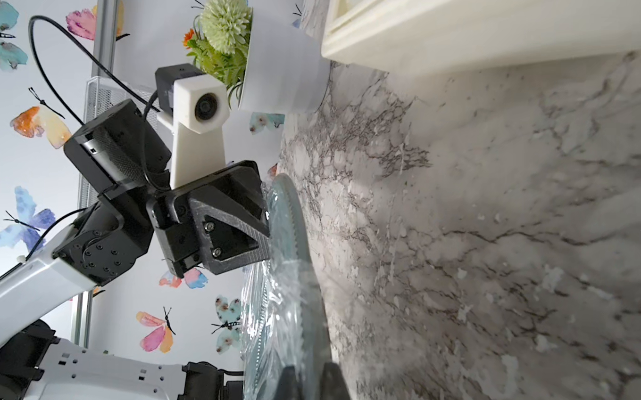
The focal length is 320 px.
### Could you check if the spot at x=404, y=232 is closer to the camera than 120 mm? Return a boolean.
false

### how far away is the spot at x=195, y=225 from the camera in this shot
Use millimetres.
About 220 mm.

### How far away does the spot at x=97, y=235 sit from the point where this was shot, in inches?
10.7 in or so.

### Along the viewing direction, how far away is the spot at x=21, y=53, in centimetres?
Roughly 62.4 cm.

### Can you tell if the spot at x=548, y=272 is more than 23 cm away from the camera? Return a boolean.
false

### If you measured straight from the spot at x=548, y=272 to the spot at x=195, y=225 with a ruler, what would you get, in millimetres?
roughly 201 mm

